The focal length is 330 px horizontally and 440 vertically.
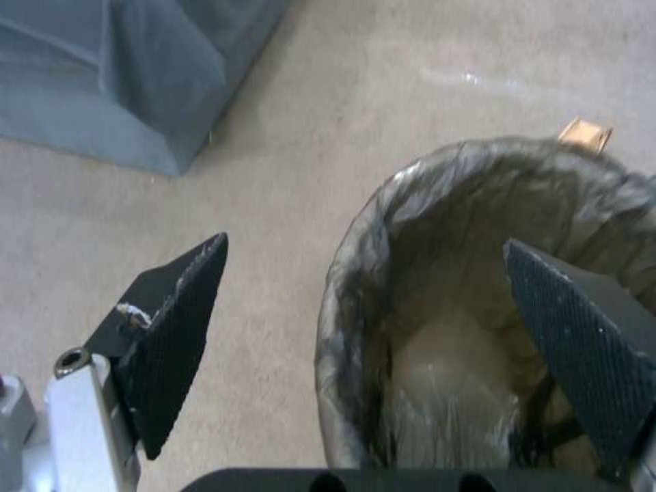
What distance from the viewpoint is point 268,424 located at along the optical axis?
16.42 inches

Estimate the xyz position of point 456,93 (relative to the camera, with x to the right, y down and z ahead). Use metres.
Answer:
(0.267, -0.249, 0.707)

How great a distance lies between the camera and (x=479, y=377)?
0.416 meters

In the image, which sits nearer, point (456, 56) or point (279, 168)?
point (279, 168)

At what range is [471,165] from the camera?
0.249 meters

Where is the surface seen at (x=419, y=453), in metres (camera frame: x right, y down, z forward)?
(0.105, 0.176, 0.391)

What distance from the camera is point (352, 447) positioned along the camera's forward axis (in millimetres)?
167

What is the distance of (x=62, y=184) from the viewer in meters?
0.647

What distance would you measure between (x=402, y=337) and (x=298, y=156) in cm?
36.3

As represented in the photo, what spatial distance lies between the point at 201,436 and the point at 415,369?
10.78 inches

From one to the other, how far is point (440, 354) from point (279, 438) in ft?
0.697

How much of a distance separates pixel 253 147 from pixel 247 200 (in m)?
0.112

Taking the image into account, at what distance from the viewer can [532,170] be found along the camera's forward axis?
249mm

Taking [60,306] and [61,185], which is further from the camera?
[61,185]

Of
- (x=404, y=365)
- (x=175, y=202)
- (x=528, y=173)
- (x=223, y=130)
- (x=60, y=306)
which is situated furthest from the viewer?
(x=223, y=130)

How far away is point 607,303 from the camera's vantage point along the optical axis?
83 mm

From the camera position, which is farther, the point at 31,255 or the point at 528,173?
the point at 31,255

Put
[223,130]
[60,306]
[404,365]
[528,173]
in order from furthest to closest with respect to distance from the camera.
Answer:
[223,130], [60,306], [404,365], [528,173]

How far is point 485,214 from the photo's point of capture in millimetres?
283

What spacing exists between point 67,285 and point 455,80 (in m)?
0.785

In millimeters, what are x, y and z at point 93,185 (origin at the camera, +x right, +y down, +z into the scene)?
(-454, -95, 643)

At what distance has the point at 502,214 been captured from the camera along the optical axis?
0.280 meters

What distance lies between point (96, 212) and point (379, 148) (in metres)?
0.530
